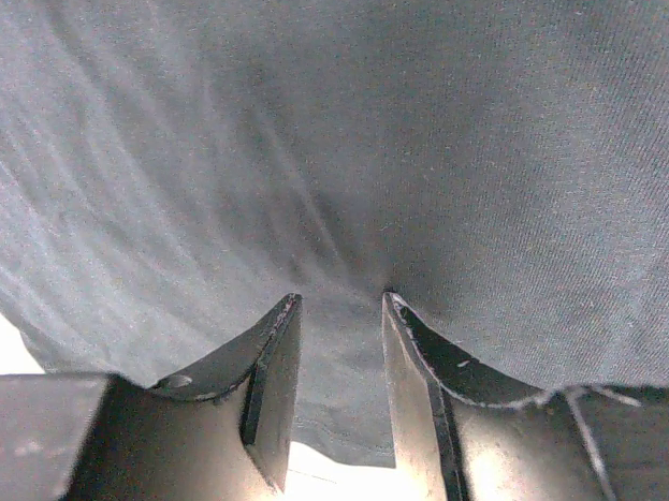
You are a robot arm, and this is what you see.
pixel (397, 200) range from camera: 120 mm
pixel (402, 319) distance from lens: 115 mm
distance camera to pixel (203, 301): 189 mm
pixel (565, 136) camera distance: 94 mm
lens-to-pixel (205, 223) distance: 155 mm
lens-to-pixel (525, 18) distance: 82 mm
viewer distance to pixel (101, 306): 226 mm
